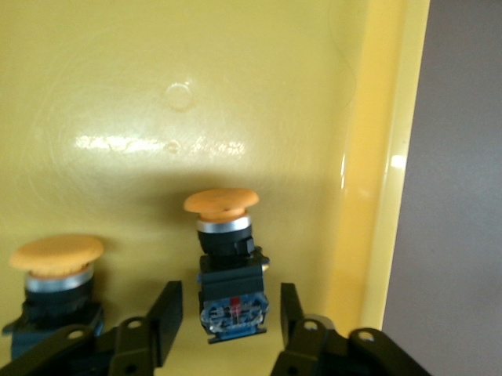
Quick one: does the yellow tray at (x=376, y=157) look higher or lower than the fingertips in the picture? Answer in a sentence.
In the picture, the yellow tray at (x=376, y=157) appears higher than the fingertips.
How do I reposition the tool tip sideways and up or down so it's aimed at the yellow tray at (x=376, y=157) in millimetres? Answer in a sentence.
I'd say 87 mm to the right and 76 mm up.
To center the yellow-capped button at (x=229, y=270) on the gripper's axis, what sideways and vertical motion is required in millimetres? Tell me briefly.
Roughly 1 mm to the left and 19 mm up.
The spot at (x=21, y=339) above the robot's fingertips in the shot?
No.
